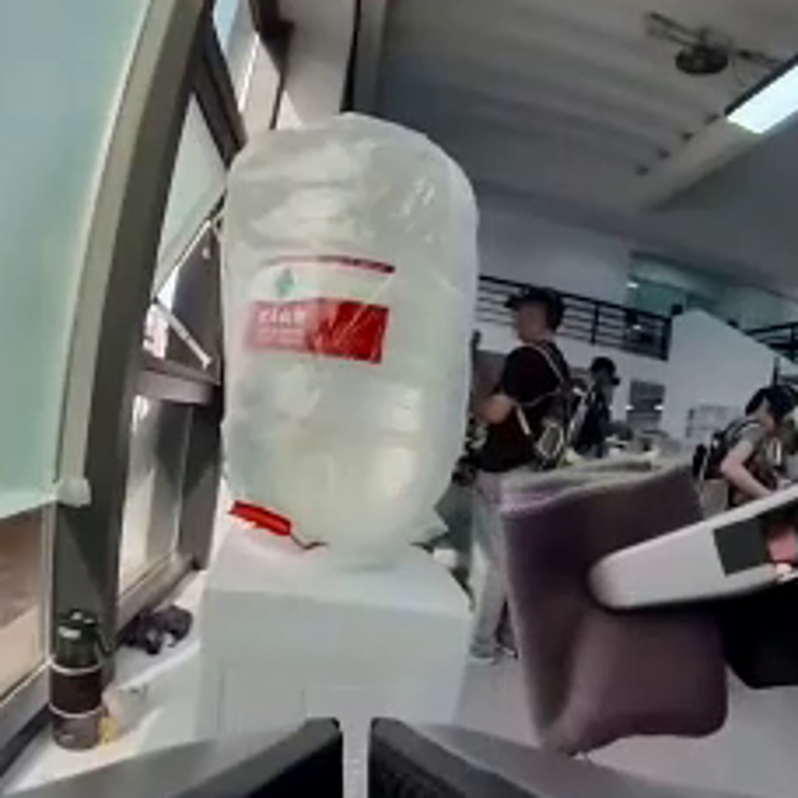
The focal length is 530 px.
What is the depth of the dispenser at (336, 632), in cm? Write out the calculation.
Physical span ≈ 26.8 cm
Edge pixels: (200, 627), (469, 638)
Span in the image = √((469 - 200)² + (638 - 627)²) = 269 px
Depth = focal length × physical span / span in the image = 530 × 26.8 / 269 = 52.8 cm
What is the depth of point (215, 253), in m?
1.818
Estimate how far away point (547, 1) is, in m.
1.724
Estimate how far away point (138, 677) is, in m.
1.097
